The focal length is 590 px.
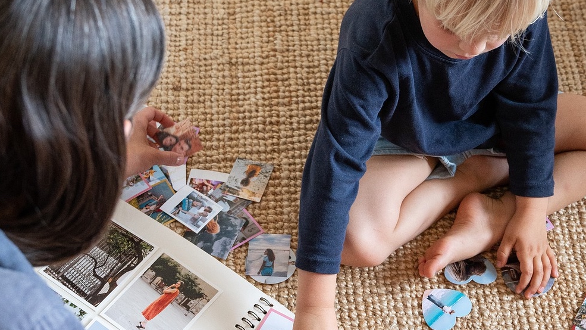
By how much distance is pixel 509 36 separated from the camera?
685mm

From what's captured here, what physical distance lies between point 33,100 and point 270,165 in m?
0.62

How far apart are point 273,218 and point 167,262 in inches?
7.2

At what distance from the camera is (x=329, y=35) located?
45.2 inches

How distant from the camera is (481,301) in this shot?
895 millimetres

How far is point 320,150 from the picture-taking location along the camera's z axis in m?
0.80

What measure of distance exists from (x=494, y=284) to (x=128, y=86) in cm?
67

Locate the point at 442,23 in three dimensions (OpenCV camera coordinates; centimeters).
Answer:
(17, -16, 66)

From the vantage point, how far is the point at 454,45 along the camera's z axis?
69 centimetres

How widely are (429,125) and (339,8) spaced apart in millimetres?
427

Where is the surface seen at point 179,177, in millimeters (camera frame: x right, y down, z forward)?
(-190, 20, 997)

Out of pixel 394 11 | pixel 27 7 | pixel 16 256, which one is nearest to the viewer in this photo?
pixel 27 7

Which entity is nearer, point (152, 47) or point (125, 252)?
point (152, 47)

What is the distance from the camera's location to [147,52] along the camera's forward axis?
470 mm

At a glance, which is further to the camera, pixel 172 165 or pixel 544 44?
pixel 172 165

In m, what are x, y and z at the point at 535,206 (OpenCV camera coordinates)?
(0.37, 0.06, 0.90)

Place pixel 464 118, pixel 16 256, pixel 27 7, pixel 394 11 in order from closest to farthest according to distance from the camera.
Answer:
pixel 27 7 → pixel 16 256 → pixel 394 11 → pixel 464 118

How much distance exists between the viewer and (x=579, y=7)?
3.86 ft

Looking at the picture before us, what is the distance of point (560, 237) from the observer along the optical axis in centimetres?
95

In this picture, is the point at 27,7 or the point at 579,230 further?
the point at 579,230

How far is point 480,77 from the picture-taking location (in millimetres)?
810

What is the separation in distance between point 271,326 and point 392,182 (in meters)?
0.29

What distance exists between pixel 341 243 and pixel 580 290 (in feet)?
1.28
